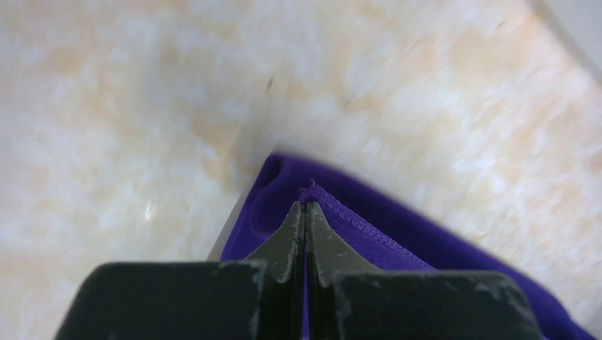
Quick check: how far is the surface at 118,93 from the surface at 157,207? Use centimetres. Format: JSON
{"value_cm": 7.1}
Camera-wise, the surface at 440,273 or the surface at 328,255, which is closer? Format: JSON
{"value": "surface at 440,273"}
Estimate depth: the surface at 148,180. Use centimetres. Format: JSON
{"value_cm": 18.7}
Ranking the surface at 394,134 and the surface at 118,93 by distance from the camera, which comes out farther? Format: JSON
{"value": "surface at 394,134"}
